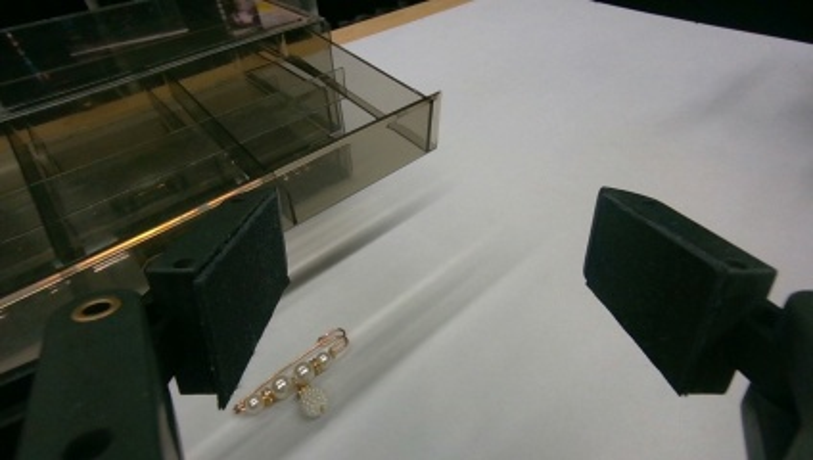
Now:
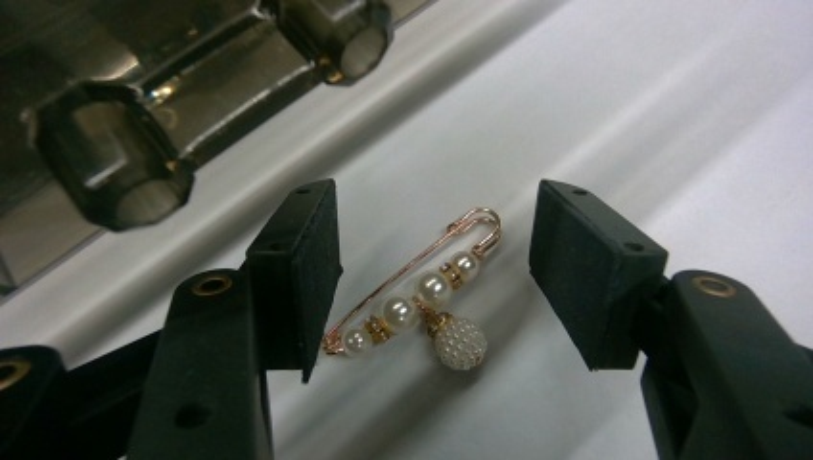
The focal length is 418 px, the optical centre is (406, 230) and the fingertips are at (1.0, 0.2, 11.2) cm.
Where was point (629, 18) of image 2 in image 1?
[435, 230]
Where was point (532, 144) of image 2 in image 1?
[372, 296]
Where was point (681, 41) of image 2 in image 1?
[460, 242]
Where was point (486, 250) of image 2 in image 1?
[338, 353]
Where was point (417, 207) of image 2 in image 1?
[303, 329]
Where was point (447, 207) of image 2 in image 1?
[321, 329]
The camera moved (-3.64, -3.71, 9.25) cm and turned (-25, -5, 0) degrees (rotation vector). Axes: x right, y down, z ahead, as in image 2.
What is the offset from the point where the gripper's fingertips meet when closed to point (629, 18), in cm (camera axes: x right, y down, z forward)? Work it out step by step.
Same point in image 1: (435, 230)
Lens distortion: small
With the camera's turn undone = (435, 230) rotated by (25, 5, 0) degrees = (478, 34)
Parallax in x = 478 - 629 = -151 px
Pixels from centre = 478 - 406 = 72 px
Depth = (focal length · move right - pixels from centre · move ahead) / parallax = (418 · (-3.64) - 72 · 9.25) / (-151) = (-1521.52 - 666) / (-151) = -2187.52 / (-151) = 14.5 cm
Right of the camera ≈ 7.8 cm
Down from the camera ≈ -7.5 cm
Offset = (right, down, depth) - fingertips = (7.8, -7.5, 14.5) - (1.0, 0.2, 11.2) = (6.8, -7.7, 3.3) cm
Between the fingers? no
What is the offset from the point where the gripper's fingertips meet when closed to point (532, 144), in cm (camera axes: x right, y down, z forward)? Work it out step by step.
Same point in image 1: (372, 296)
Lens distortion: small
With the camera's turn undone = (372, 296) rotated by (25, 5, 0) degrees = (409, 110)
Parallax in x = 409 - 532 = -123 px
Pixels from centre = 409 - 406 = 3 px
Depth = (focal length · move right - pixels from centre · move ahead) / parallax = (418 · (-3.64) - 3 · 9.25) / (-123) = (-1521.52 - 27.75) / (-123) = -1549.27 / (-123) = 12.6 cm
Right of the camera = (x - centre x) · depth / focal length = (532 - 406) · 12.6 / 418 = 3.8 cm
Down from the camera = (y - centre y) · depth / focal length = (144 - 230) · 12.6 / 418 = -2.6 cm
Offset = (right, down, depth) - fingertips = (3.8, -2.6, 12.6) - (1.0, 0.2, 11.2) = (2.8, -2.8, 1.4) cm
Between the fingers? no
